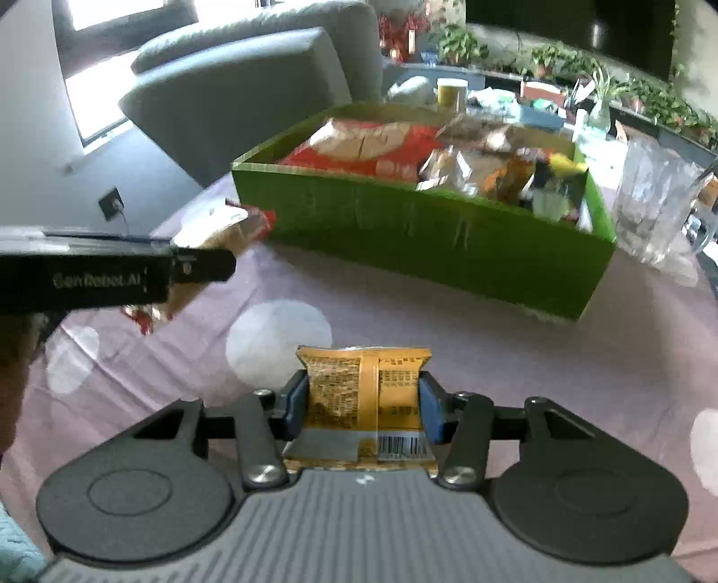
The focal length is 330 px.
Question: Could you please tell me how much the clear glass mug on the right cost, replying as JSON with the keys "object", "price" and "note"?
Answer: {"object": "clear glass mug", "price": null, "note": "I'm sorry, but the price can't be told from this photo."}

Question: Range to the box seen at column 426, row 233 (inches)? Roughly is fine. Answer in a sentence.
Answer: The distance between the lens and the box seen at column 426, row 233 is 8 inches.

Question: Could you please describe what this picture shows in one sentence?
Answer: A gripper holds a small yellow-orange packet over a table with a spotted cloth, while another gripper at the left holds a second packet near a green box filled with packaged items.

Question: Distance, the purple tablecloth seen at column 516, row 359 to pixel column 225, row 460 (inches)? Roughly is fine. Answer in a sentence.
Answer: The distance separating the purple tablecloth seen at column 516, row 359 and pixel column 225, row 460 is roughly 7 inches.

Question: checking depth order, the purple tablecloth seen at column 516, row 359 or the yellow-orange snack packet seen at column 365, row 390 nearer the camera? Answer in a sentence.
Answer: Looking at the purple tablecloth seen at column 516, row 359 and the yellow-orange snack packet seen at column 365, row 390, what sits nearer the lens is the yellow-orange snack packet.

